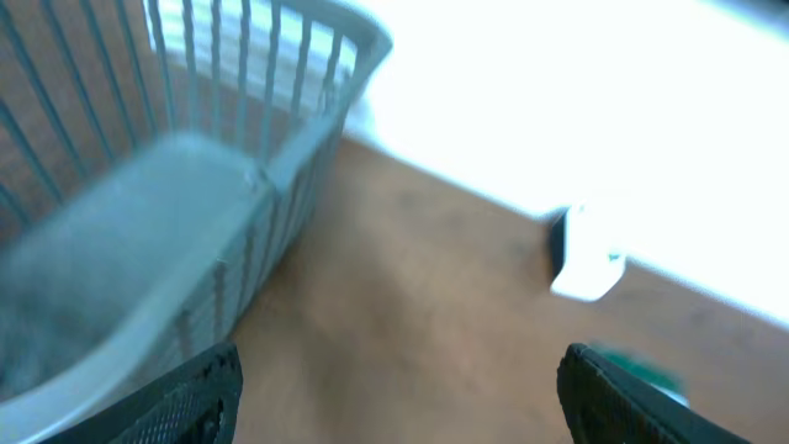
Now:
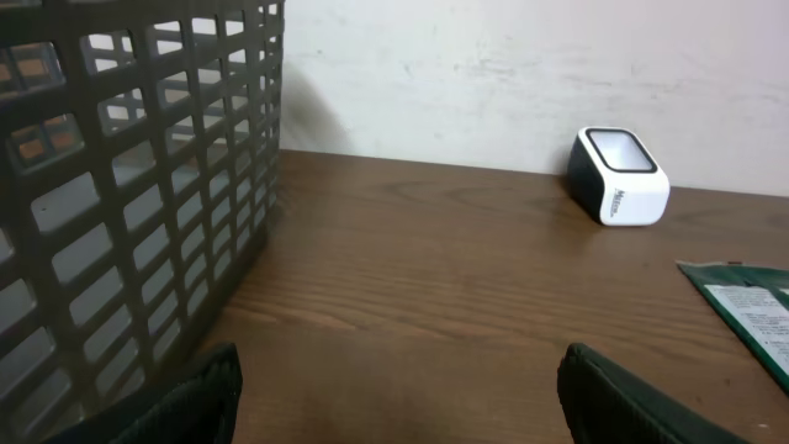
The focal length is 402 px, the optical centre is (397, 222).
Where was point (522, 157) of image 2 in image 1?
[523, 200]
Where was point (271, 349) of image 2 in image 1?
[284, 335]
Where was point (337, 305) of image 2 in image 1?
[334, 310]
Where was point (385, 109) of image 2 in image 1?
[424, 127]
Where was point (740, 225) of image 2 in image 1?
[660, 320]
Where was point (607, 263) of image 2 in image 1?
[535, 327]
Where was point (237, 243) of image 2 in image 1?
[278, 257]
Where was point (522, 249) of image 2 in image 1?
[480, 296]
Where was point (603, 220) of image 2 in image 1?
[552, 289]
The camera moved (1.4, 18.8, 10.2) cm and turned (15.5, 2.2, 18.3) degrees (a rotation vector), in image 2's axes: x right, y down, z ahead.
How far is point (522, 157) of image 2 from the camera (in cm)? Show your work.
Same point in image 1: (523, 200)
Lens distortion: small
With the camera's turn undone = (523, 200) rotated by (-15.5, -2.2, -18.3) degrees = (512, 271)
Disparity in y = 271 − 157 = 114 px
Pixels from centre = 271 − 222 = 49 px
Depth = (focal length × move down − pixels from centre × move ahead) ÷ disparity = (402 × 18.8 − 49 × 10.2) ÷ 114 = (7557.6 − 499.8) ÷ 114 = 7057.8 ÷ 114 = 61.9 cm
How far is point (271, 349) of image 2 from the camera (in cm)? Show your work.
Same point in image 1: (284, 335)
Lens distortion: small
With the camera's turn undone = (284, 335) rotated by (-15.5, -2.2, -18.3) degrees = (317, 505)
Disparity in y = 505 − 349 = 156 px
Pixels from centre = 505 − 222 = 283 px
Depth = (focal length × move down − pixels from centre × move ahead) ÷ disparity = (402 × 18.8 − 283 × 10.2) ÷ 156 = (7557.6 − 2886.6) ÷ 156 = 4671 ÷ 156 = 29.9 cm
